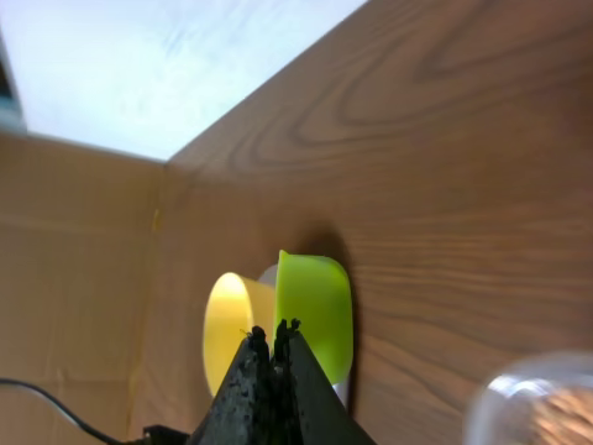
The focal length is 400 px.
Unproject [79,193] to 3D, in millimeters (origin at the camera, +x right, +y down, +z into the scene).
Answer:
(-554, -74, 976)

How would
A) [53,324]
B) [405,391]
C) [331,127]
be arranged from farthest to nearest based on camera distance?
1. [53,324]
2. [331,127]
3. [405,391]

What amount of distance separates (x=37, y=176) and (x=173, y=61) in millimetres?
605

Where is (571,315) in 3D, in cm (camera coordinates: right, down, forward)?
(13.8, 4.7, 21.4)

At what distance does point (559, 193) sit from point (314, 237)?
22.9 centimetres

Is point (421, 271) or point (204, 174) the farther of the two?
point (204, 174)

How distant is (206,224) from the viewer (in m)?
0.713

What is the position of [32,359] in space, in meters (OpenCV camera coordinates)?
(-0.637, 0.331, 0.911)

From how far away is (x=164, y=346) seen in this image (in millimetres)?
822

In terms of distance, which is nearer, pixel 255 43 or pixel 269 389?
pixel 269 389

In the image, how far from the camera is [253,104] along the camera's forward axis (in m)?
0.608

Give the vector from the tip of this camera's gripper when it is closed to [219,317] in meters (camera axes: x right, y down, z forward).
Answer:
(-0.073, 0.065, 0.324)

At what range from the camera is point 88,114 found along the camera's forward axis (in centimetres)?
78.6

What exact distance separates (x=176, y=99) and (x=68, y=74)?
176 mm

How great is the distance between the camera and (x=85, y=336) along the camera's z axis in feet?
3.192

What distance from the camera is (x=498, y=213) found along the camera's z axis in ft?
0.835

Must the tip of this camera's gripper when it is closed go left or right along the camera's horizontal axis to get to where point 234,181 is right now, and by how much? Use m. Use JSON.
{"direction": "left", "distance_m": 0.091}

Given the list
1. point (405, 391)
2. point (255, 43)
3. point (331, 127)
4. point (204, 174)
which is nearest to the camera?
point (405, 391)

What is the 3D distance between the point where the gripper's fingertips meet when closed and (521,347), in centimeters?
19.3

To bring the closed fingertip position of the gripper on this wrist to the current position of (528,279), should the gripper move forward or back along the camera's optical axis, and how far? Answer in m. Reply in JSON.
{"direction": "forward", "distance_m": 0.140}

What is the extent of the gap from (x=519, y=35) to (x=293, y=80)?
29.6 centimetres

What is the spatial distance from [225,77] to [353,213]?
340 millimetres

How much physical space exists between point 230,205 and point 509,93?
1.458 ft

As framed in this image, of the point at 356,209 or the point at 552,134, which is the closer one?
the point at 552,134

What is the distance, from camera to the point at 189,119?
30.14 inches

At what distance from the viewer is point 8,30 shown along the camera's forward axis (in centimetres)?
50.9

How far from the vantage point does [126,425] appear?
1016 millimetres
